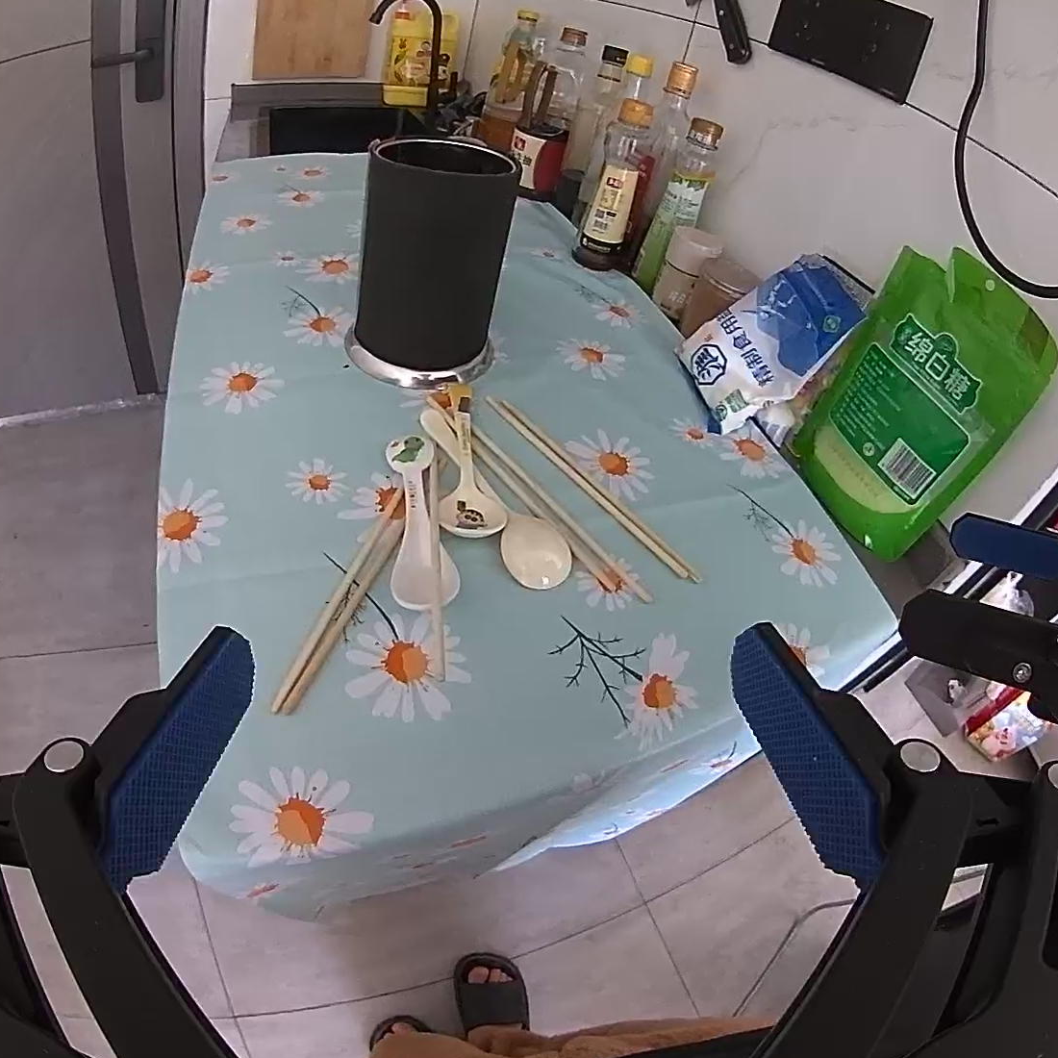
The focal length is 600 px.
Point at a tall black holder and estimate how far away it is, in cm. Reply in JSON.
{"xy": [439, 198], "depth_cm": 34.6}
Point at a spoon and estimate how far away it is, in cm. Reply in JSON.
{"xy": [423, 554], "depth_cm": 33.4}
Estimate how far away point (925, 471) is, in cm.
36.2
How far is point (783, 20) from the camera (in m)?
0.41
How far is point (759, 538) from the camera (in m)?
0.40
